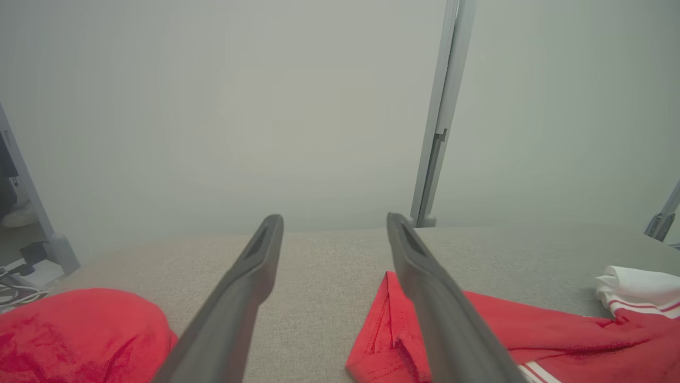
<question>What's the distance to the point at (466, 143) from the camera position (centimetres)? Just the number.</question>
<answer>71.7</answer>
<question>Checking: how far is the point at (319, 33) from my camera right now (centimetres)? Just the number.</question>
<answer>54.9</answer>
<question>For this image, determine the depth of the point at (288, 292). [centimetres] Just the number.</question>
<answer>31.1</answer>
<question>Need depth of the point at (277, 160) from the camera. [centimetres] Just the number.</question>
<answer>65.0</answer>
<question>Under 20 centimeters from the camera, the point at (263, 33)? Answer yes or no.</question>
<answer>no</answer>
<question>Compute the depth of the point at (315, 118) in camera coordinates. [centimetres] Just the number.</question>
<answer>62.2</answer>
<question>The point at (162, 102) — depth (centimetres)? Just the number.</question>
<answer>55.5</answer>
